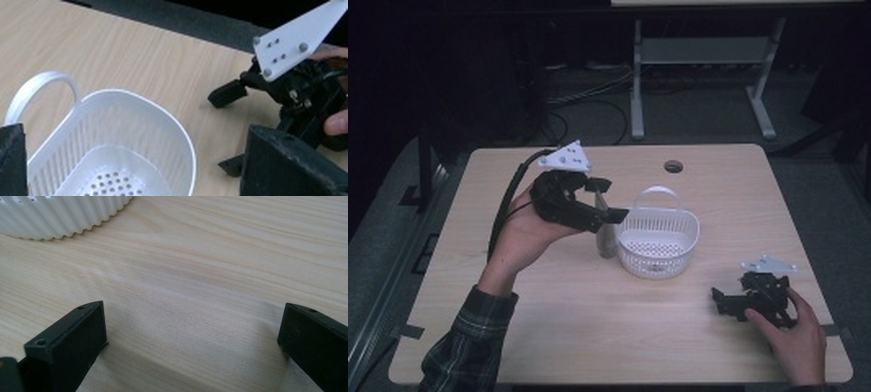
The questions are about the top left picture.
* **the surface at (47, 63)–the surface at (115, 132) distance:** 0.187 m
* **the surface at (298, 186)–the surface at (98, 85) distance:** 0.392 m
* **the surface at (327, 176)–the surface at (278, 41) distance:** 0.285 m
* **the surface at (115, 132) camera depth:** 0.340 m
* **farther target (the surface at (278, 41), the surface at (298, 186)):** The surface at (278, 41)
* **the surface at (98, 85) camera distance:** 0.454 m
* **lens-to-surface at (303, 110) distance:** 0.358 m
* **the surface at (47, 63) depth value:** 0.468 m
